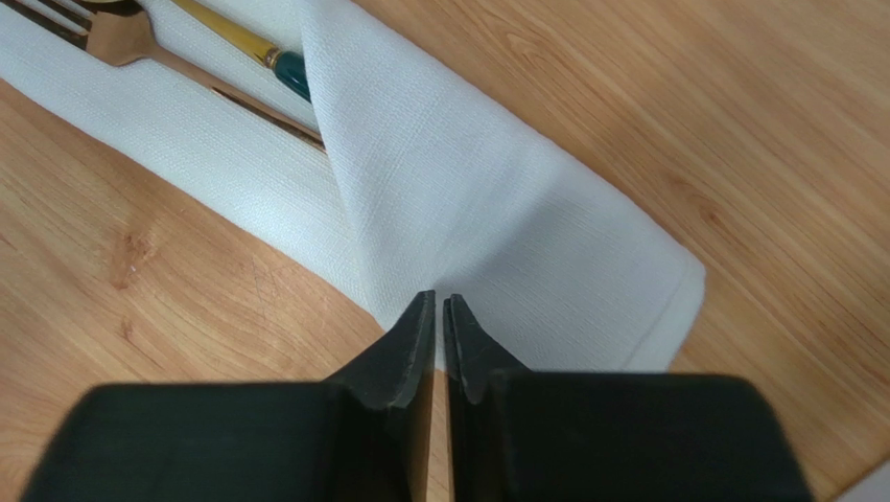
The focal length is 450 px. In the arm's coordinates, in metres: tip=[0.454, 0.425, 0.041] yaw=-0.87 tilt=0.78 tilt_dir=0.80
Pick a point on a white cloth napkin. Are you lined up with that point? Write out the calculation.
White cloth napkin: at (446, 203)
Going straight down, the gripper lands at: (443, 290)
Offset right in the picture: about 0.004 m
Offset up in the picture: about 0.032 m
Picture right, in the arm's axes = (cos(yaw), sin(yaw)) = (cos(-0.87), sin(-0.87)) = (0.645, -0.764)
Picture up, in the arm's axes = (-sin(yaw), cos(yaw)) = (0.764, 0.645)
Move = offset right * picture right + offset up * picture up = 0.004 * (0.645, -0.764) + 0.032 * (0.764, 0.645) = (0.027, 0.018) m
New position = tip + move = (0.454, 0.425) + (0.027, 0.018) = (0.481, 0.443) m
Distance to move = sqrt(0.027^2 + 0.018^2) = 0.032 m
Lined up (within 0.02 m)? 0.032 >= 0.02, so no
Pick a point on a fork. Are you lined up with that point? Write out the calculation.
Fork: at (115, 39)
Going straight down, the gripper lands at: (443, 290)
Offset right in the picture: about -0.110 m
Offset up in the picture: about 0.089 m
Picture right, in the arm's axes = (cos(yaw), sin(yaw)) = (cos(-0.87), sin(-0.87)) = (0.645, -0.764)
Picture up, in the arm's axes = (-sin(yaw), cos(yaw)) = (0.764, 0.645)
Move = offset right * picture right + offset up * picture up = -0.110 * (0.645, -0.764) + 0.089 * (0.764, 0.645) = (-0.003, 0.141) m
New position = tip + move = (0.454, 0.425) + (-0.003, 0.141) = (0.451, 0.566) m
Distance to move = sqrt((-0.003)^2 + 0.141^2) = 0.141 m
Lined up (within 0.02 m)? 0.141 >= 0.02, so no
